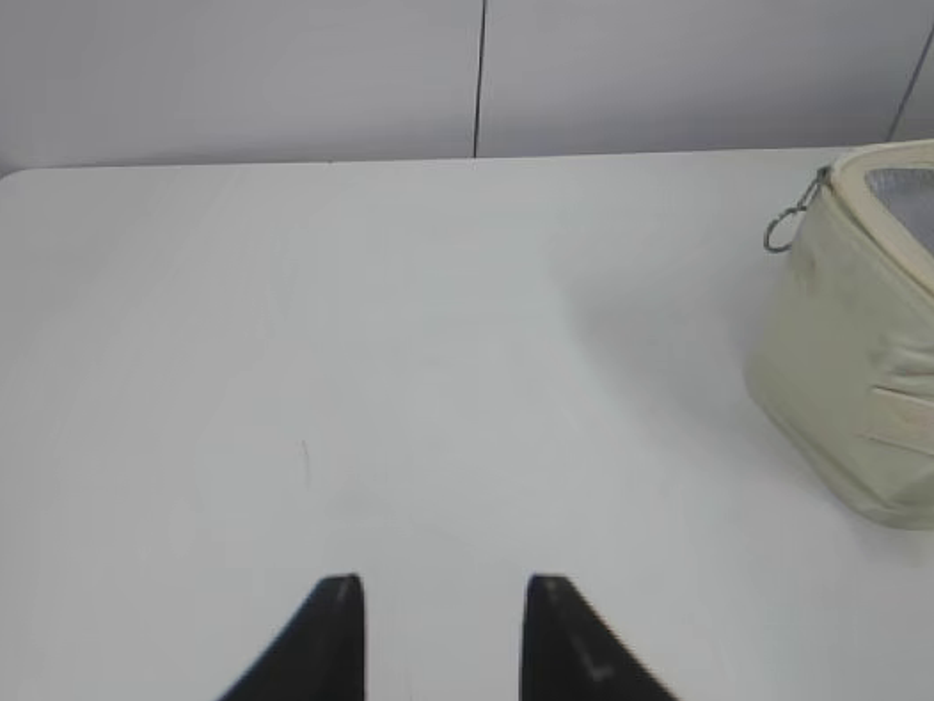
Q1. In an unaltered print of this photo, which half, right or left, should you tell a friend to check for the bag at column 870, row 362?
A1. Right

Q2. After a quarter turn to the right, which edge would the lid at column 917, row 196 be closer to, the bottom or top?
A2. Bottom

